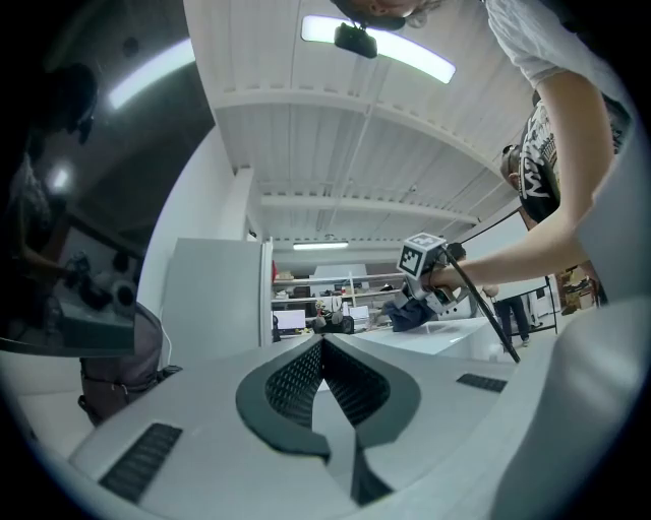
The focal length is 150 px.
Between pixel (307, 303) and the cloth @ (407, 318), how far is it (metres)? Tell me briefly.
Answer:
Estimated: 3.41 m.
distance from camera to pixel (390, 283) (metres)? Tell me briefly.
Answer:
Maybe 4.11 m.
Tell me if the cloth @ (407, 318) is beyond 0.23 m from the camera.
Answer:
Yes
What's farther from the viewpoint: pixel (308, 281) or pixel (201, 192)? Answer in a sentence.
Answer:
That would be pixel (308, 281).
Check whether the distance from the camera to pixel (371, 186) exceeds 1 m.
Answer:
Yes
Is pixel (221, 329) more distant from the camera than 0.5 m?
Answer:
Yes
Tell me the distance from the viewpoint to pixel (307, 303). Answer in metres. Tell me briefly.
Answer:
Around 3.55 m.
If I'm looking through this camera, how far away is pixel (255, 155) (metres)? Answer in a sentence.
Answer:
That's 1.63 m.
